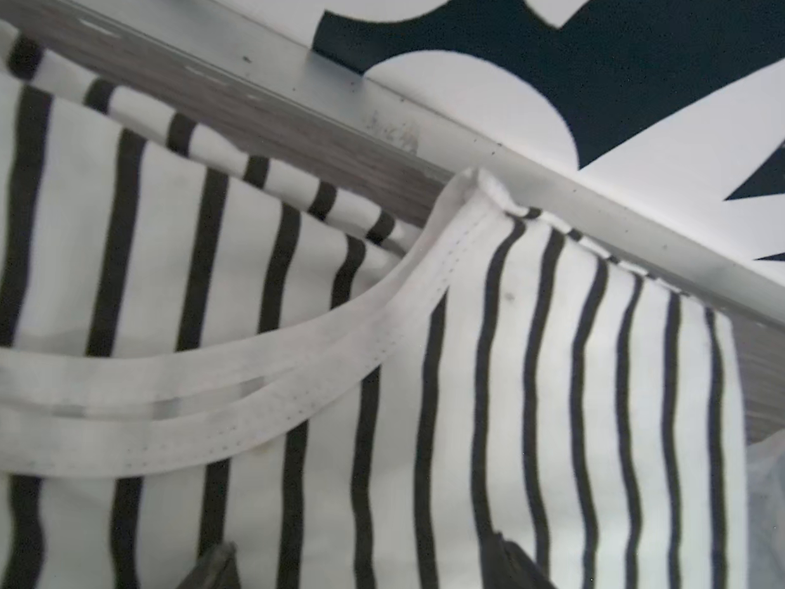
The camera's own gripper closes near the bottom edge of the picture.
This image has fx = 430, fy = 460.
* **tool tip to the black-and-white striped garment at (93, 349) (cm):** 8
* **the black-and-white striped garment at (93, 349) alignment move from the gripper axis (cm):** left: 6 / up: 4
